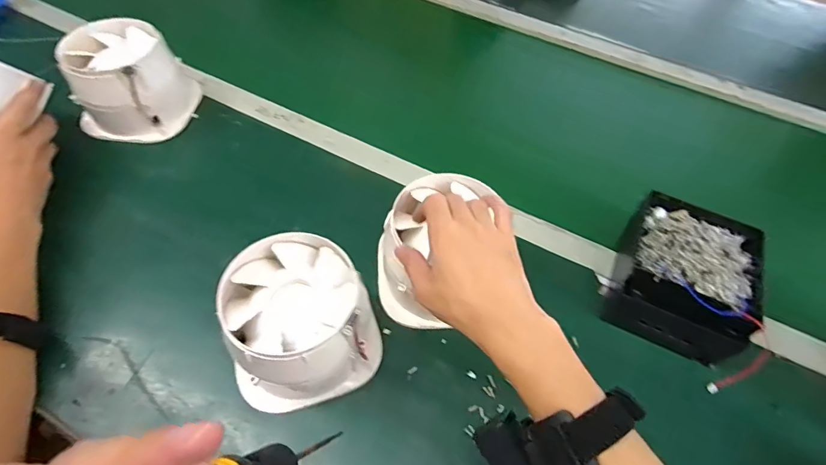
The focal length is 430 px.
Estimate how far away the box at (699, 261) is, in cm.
45.5
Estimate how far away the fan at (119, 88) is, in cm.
57.5
